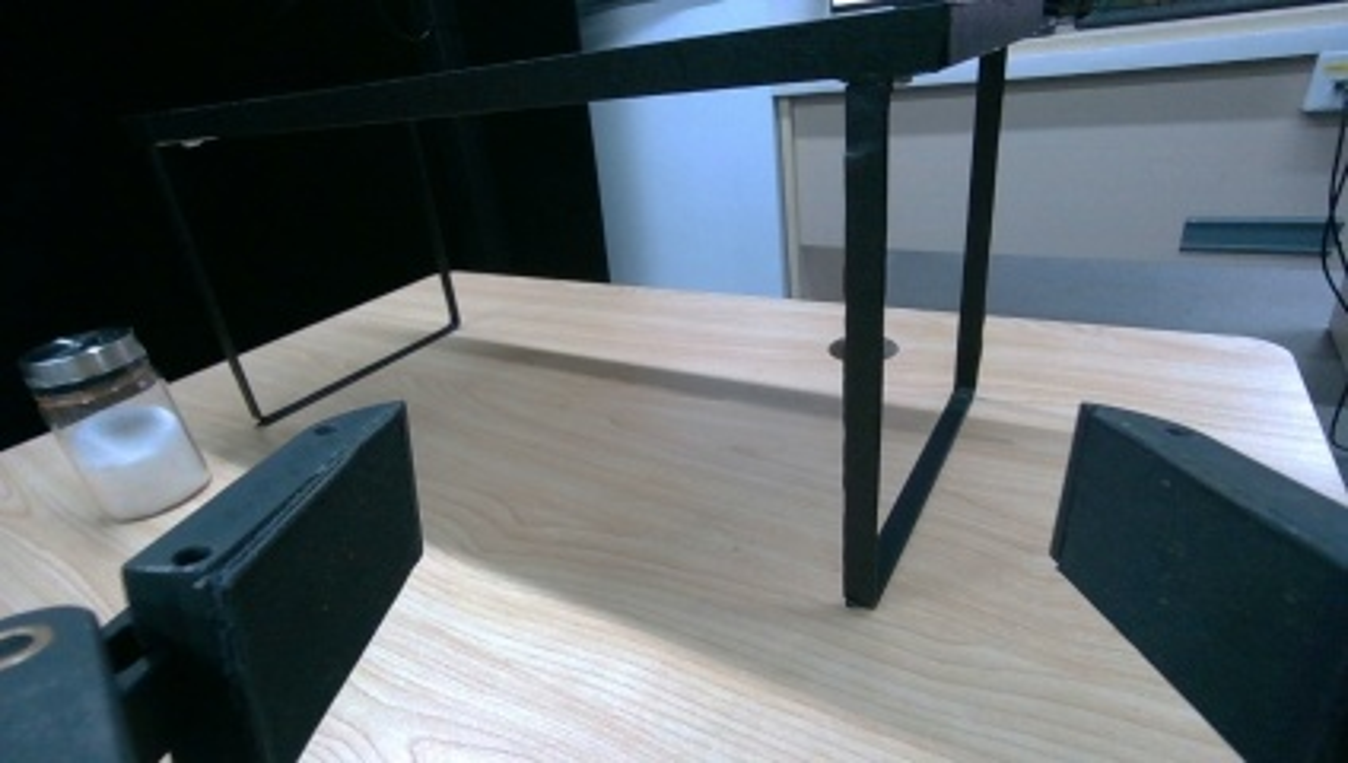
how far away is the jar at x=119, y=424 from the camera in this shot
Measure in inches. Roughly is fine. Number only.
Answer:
15
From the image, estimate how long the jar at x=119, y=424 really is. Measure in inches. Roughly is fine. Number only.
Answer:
4
